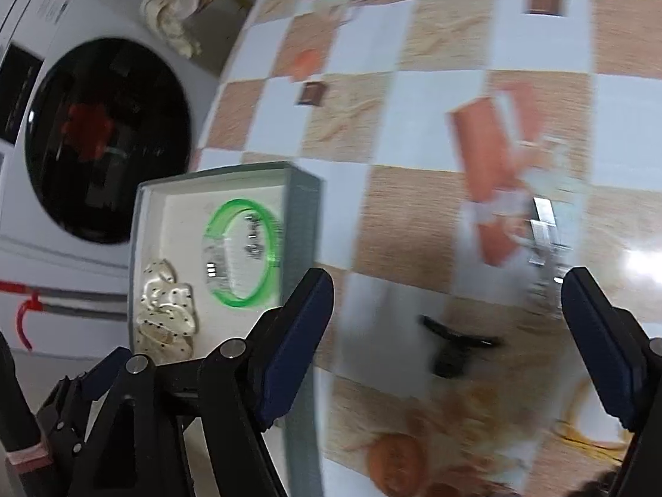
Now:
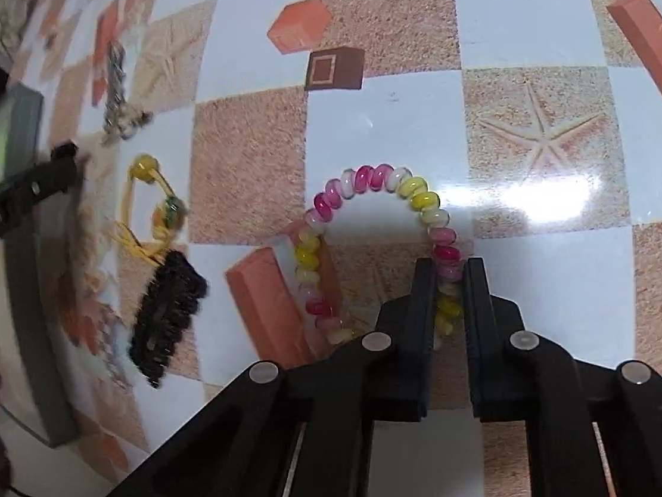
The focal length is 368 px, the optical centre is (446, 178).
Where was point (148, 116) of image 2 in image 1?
hidden
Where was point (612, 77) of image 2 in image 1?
out of view
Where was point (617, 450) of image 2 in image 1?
on the gripper
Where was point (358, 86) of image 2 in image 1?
out of view
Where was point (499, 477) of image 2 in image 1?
out of view
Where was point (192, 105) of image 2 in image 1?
out of view
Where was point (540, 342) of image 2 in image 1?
on the gripper
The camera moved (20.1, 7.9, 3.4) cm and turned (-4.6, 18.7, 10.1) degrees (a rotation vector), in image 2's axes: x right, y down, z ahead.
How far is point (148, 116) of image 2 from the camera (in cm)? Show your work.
Same point in image 1: hidden, so can't triangulate
Estimated depth ≈ 14.8 cm
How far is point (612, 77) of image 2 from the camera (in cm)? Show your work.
Same point in image 1: out of view, so can't triangulate
Estimated depth ≈ 13.9 cm
